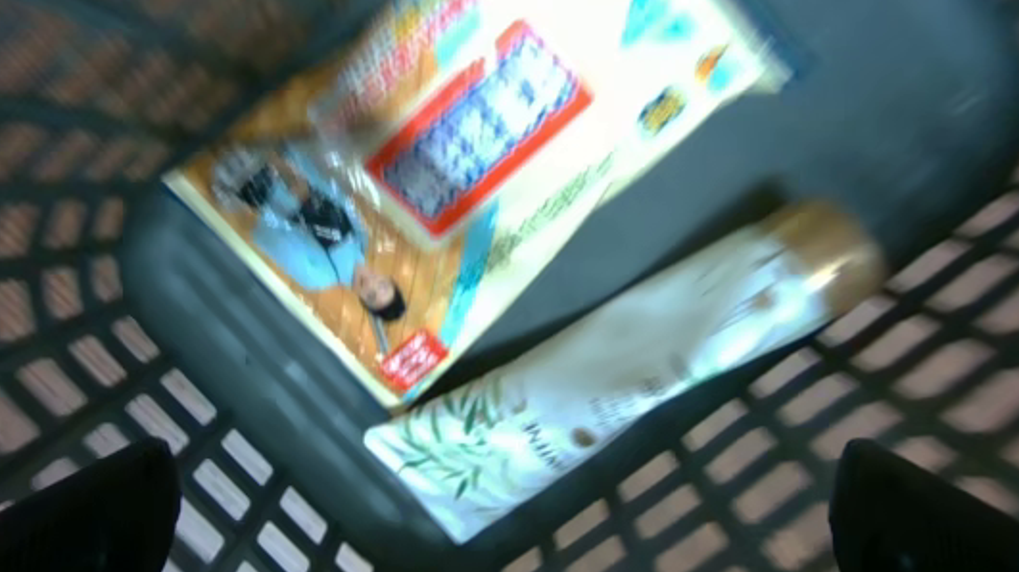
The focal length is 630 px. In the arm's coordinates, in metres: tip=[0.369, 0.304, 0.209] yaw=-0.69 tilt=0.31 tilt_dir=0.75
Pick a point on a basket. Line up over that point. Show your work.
Basket: at (93, 29)
Spot straight below the gripper: (474, 279)
Error right in the image ≈ -0.098 m
Error up in the image ≈ 0.080 m
Image right, in the arm's axes = (cos(yaw), sin(yaw)) = (cos(-0.69), sin(-0.69)) = (0.771, -0.637)
Image up, in the arm's axes = (-sin(yaw), cos(yaw)) = (0.637, 0.771)
Move = error right × image right + error up × image up = -0.098 × (0.771, -0.637) + 0.080 × (0.637, 0.771) = (-0.025, 0.124) m
Goal = tip + move = (0.369, 0.304) + (-0.025, 0.124) = (0.344, 0.428) m
Distance to move = √((-0.025)² + 0.124²) = 0.126 m
Lined up before moving (within 0.02 m)? 0.126 ≥ 0.02, so no
